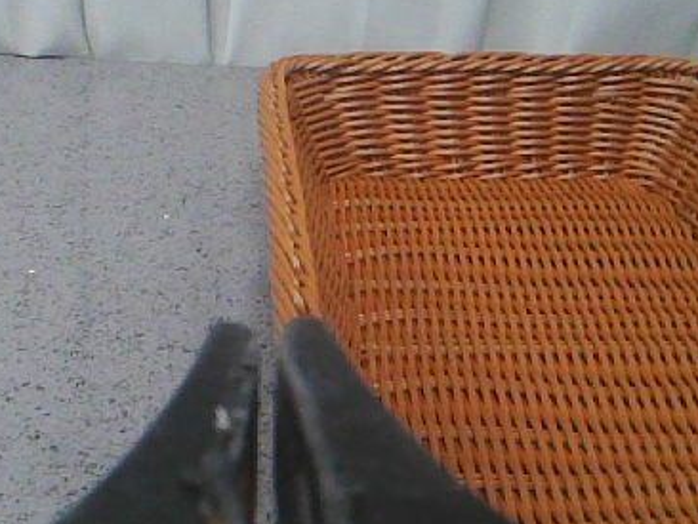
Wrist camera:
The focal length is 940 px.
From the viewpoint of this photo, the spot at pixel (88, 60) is 609 mm away.
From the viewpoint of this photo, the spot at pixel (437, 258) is 421 mm away.
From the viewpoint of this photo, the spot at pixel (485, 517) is 73 mm away.
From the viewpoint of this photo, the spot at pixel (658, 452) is 337 mm away.
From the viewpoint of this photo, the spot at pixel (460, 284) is 406 mm away.
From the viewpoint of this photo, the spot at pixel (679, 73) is 488 mm away.
